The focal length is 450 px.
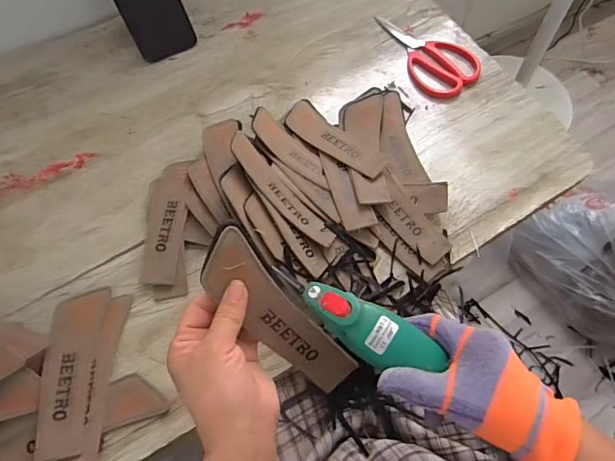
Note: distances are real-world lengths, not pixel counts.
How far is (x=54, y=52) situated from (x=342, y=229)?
536mm

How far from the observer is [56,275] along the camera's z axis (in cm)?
53.6

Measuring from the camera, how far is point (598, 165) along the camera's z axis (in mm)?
1208

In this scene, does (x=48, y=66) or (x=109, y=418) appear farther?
(x=48, y=66)

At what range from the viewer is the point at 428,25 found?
70.6cm

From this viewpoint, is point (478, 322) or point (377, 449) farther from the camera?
point (478, 322)

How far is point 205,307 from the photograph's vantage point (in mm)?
357

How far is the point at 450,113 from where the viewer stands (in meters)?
0.622

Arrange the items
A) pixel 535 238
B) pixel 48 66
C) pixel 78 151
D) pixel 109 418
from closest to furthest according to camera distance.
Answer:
pixel 109 418 → pixel 78 151 → pixel 48 66 → pixel 535 238

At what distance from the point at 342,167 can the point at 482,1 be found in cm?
98.5

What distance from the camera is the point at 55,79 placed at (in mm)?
684

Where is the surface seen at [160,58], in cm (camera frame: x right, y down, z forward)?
(-21.4, -25.3, 68.7)

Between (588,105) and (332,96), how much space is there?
43.31 inches

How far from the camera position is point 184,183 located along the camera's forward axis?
558 millimetres

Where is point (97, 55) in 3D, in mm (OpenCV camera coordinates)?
(-311, -261, 701)

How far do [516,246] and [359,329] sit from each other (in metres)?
0.819

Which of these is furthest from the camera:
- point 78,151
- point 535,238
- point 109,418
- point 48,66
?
point 535,238

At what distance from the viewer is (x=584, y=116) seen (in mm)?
1271

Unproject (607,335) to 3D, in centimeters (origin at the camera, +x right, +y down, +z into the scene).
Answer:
(65.2, 22.7, 94.3)

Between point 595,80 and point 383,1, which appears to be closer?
point 383,1

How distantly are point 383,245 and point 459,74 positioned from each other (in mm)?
301

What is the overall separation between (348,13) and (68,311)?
0.570 metres

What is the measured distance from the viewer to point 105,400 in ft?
1.536
